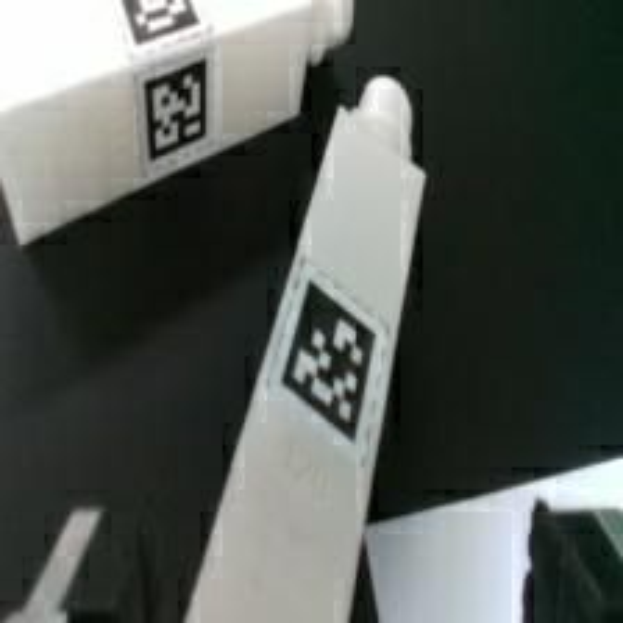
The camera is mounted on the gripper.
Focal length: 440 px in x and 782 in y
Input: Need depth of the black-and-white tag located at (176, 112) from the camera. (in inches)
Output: Approximately 5.7 inches.
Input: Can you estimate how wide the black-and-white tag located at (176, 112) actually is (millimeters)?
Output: Approximately 24 millimeters.
